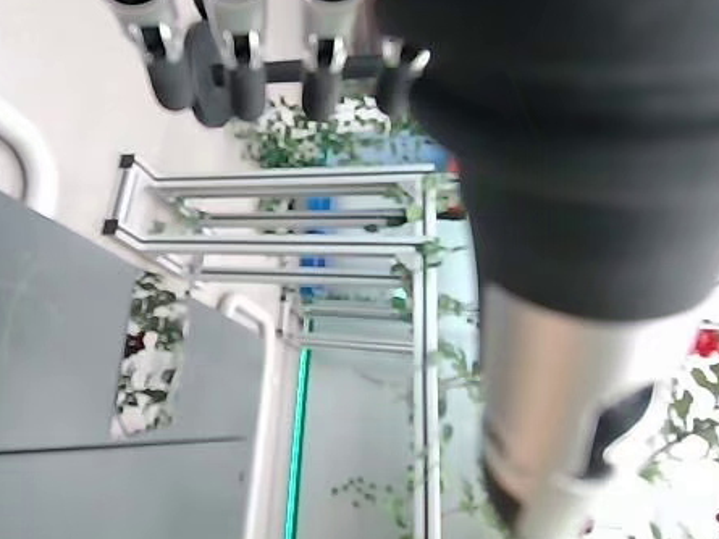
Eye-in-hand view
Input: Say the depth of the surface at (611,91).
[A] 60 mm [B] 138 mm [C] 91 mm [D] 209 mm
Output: [A] 60 mm
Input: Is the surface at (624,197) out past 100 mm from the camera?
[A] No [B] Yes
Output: [A] No
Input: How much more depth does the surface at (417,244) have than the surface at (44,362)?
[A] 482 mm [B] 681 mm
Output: [B] 681 mm
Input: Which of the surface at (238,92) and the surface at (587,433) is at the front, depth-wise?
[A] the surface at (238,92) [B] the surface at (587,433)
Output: [B] the surface at (587,433)
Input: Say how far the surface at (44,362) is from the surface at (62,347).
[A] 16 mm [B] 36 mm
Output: [A] 16 mm
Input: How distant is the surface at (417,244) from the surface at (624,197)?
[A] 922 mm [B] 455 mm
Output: [A] 922 mm
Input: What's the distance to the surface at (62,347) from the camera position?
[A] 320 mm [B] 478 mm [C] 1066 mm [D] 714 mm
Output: [A] 320 mm
